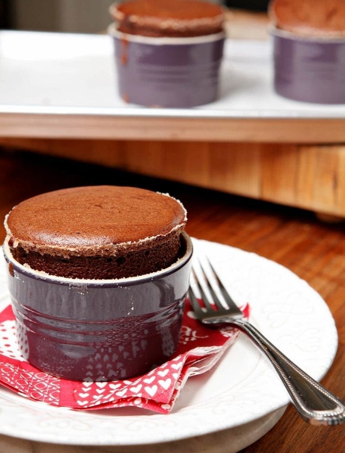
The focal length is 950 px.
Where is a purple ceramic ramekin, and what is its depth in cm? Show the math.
Location: (98, 319)
Edges: (16, 324), (181, 315)
Span in pixels = sqrt((181 - 16)**2 + (324 - 315)**2) = 165 px
Physical span ~ 8.1 cm
Depth = focal length * physical span / span in pixels = 950 * 8.1 / 165 = 46.6 cm
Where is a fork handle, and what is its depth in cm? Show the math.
Location: (299, 382)
Edges: (238, 319), (337, 423)
Span in pixels = sqrt((337 - 238)**2 + (423 - 319)**2) = 144 px
Physical span ~ 6.4 cm
Depth = focal length * physical span / span in pixels = 950 * 6.4 / 144 = 42.2 cm
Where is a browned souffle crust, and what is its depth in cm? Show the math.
Location: (97, 232)
Edges: (7, 234), (183, 229)
Span in pixels = sqrt((183 - 7)**2 + (234 - 229)**2) = 176 px
Physical span ~ 8.4 cm
Depth = focal length * physical span / span in pixels = 950 * 8.4 / 176 = 45.3 cm
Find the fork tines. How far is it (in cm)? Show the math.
Location: (210, 289)
Edges: (194, 264), (222, 314)
Span in pixels = sqrt((222 - 194)**2 + (314 - 264)**2) = 57 px
Physical span ~ 3.2 cm
Depth = focal length * physical span / span in pixels = 950 * 3.2 / 57 = 53.3 cm
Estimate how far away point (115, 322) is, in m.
0.454
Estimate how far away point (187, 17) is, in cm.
70.5
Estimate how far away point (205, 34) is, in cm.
71.7
